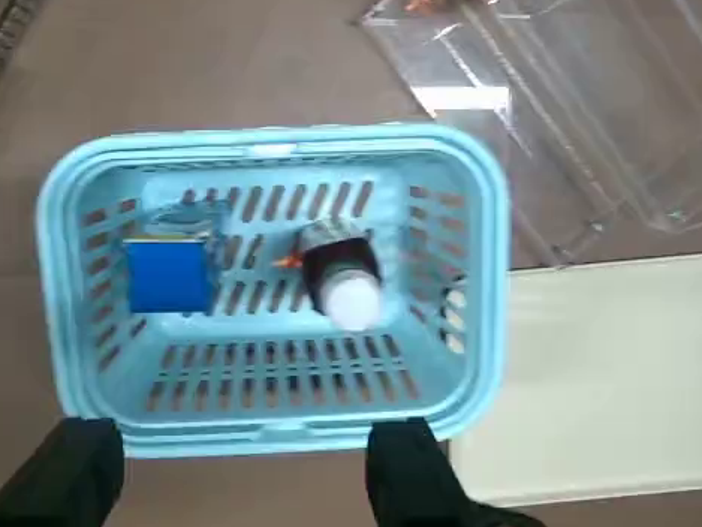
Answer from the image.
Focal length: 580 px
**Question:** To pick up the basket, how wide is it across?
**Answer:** 0.323 m.

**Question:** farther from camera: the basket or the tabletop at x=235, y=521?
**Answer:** The tabletop.

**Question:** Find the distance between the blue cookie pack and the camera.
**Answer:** 0.402 m.

